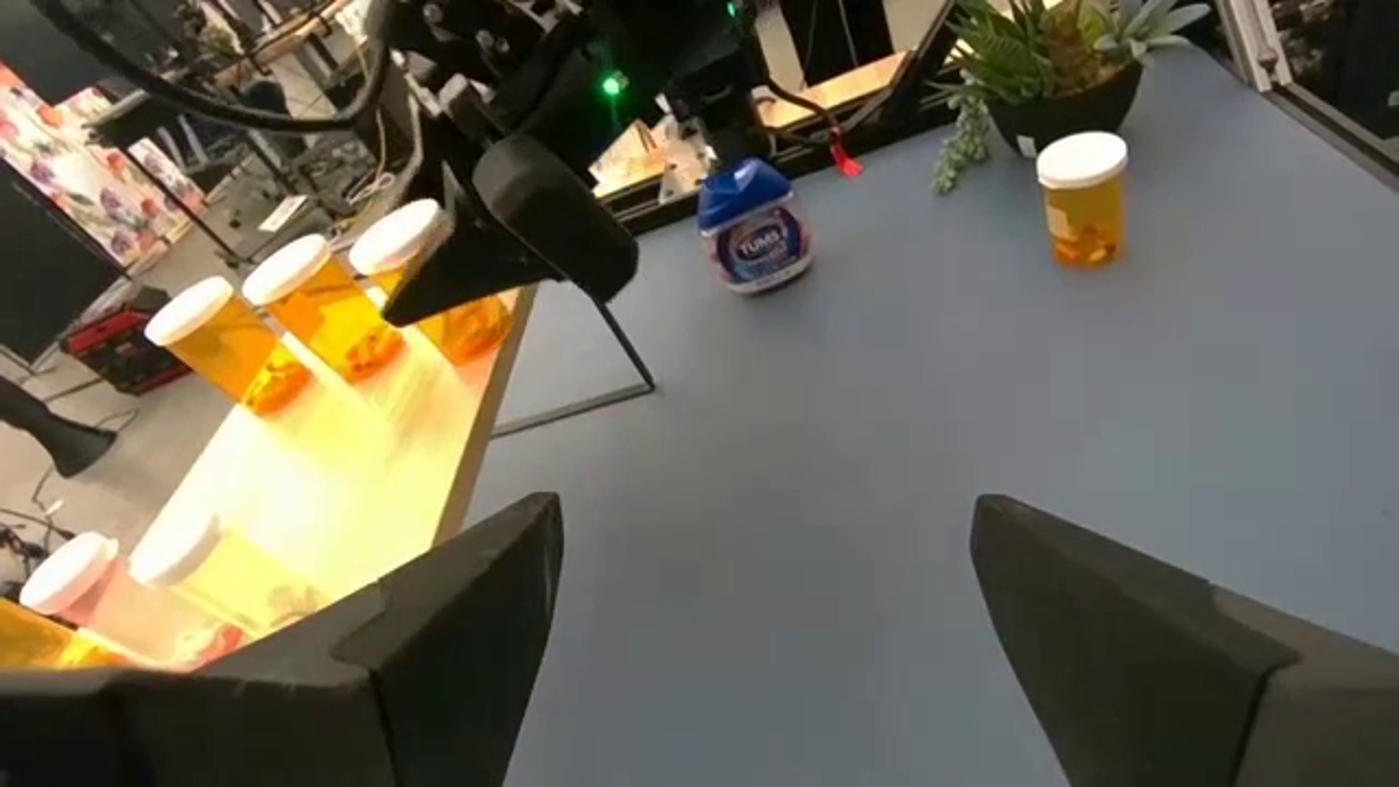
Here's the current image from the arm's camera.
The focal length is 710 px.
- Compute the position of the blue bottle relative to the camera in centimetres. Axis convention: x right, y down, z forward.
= (3.5, -11.8, 50.0)
